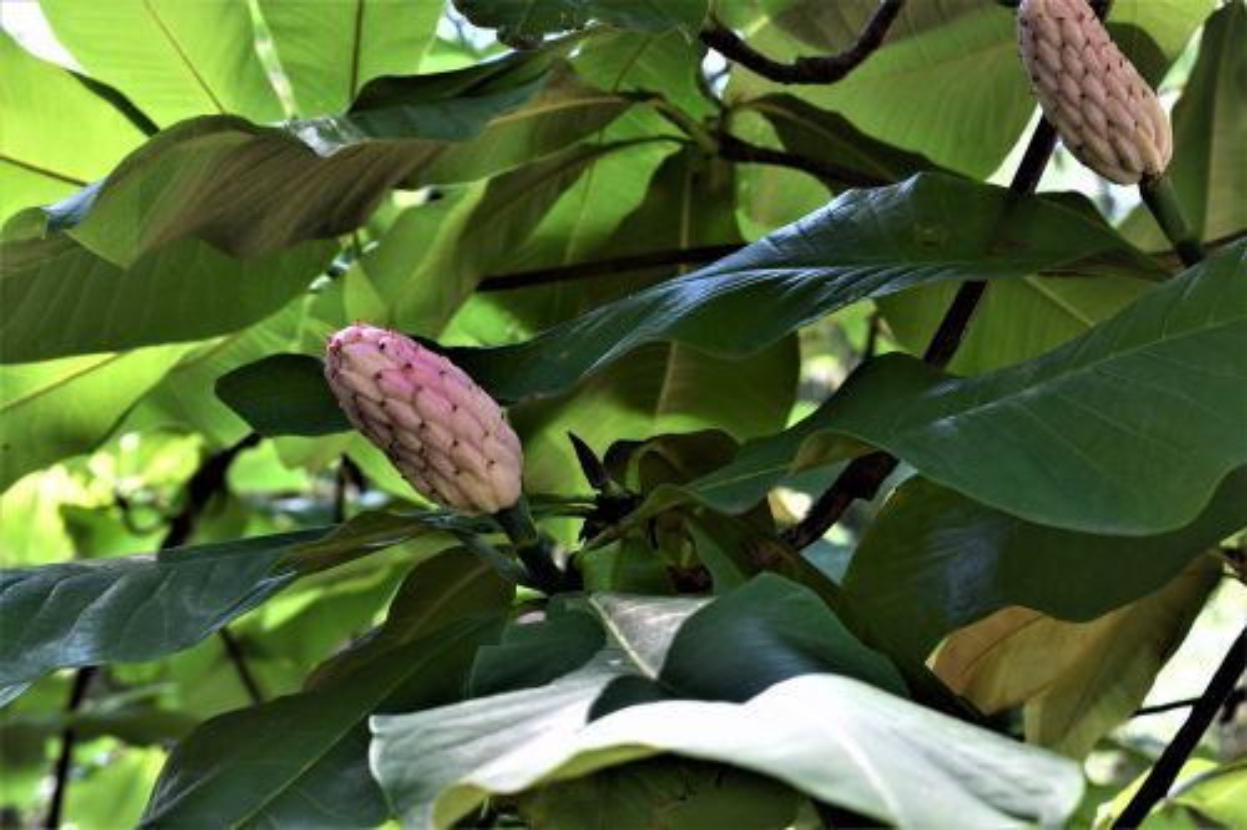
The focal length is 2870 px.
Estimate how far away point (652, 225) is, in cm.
168.1
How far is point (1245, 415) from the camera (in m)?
1.110
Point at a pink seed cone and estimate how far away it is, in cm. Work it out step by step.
Pixel: (427, 419)
Edge pixels: (335, 335), (515, 502)
Size in the image = sqrt((515 - 335)^2 + (502 - 335)^2) = 246 px
Actual size ≈ 10.2 cm
Depth = focal length * actual size / size in the image = 2870 * 10.2 / 246 = 119.0 cm
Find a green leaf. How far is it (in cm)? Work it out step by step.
Pixel: (819, 275)
Edge pixels: (465, 365), (1083, 210)
Size in the image = sqrt((1083 - 465)^2 + (365 - 210)^2) = 637 px
Actual size ≈ 29.0 cm
Depth = focal length * actual size / size in the image = 2870 * 29.0 / 637 = 130.7 cm
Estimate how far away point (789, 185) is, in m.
1.706
